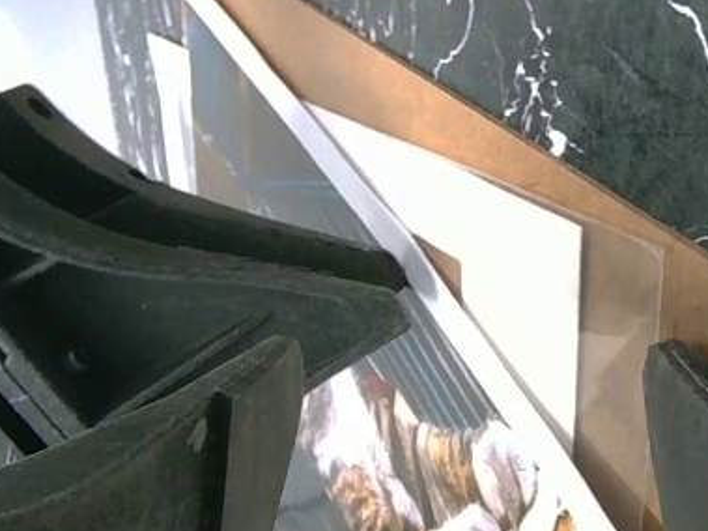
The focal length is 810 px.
how far away is the spot at pixel (561, 28) from the camera in this shot
A rough figure will do.
Answer:
about 16 centimetres
Find the difference in distance from the camera, the spot at pixel (55, 14) versus the spot at pixel (169, 36). A rough figure will do.
Answer:
about 22 centimetres
How far does the spot at pixel (342, 255) lie from the point of view of this shot? A rough figure will do.
Answer:
about 24 centimetres
